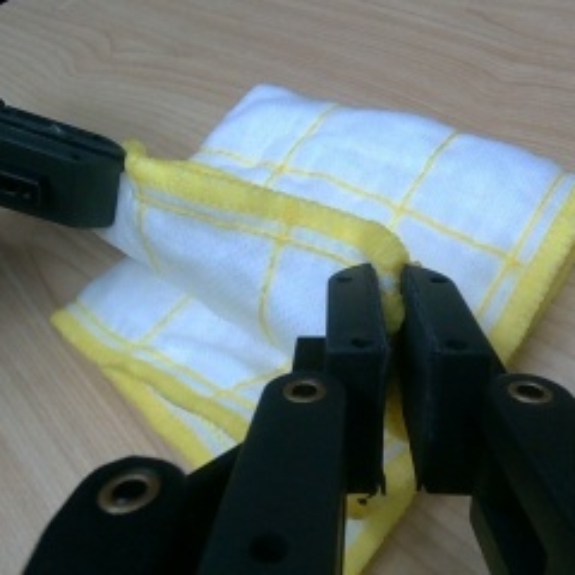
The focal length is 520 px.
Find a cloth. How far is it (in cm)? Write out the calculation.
Position in the image: (322, 185)
Edges: (63, 332), (555, 164)
Size in pixels = √((555 − 63)² + (332 − 164)²) = 520 px
True size ≈ 16.4 cm
Depth = focal length × true size ÷ size in pixels = 520 × 16.4 ÷ 520 = 16.4 cm
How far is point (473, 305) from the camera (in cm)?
13.4
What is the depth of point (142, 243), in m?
0.158
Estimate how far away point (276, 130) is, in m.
0.182
